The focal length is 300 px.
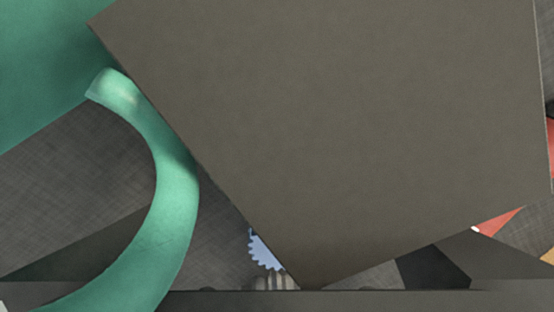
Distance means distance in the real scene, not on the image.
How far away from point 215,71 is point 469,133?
0.165 ft

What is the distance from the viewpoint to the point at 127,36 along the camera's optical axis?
0.05 m

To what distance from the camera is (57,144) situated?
4.64 inches

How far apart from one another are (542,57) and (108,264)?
16.1cm

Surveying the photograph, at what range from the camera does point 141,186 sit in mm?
130

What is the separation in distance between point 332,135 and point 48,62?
52 mm

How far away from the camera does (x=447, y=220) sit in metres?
0.07

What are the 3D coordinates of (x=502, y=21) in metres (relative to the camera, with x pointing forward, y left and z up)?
(0.050, -0.037, 0.022)

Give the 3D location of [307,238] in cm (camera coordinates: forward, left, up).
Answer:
(7.1, -0.7, -1.9)

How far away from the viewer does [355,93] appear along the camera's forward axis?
0.05 meters

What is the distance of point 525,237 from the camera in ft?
0.52

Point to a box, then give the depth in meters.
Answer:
(346, 115), 0.056 meters

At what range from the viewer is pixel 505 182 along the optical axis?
66 mm

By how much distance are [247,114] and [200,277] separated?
132mm

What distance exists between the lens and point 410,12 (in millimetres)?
48
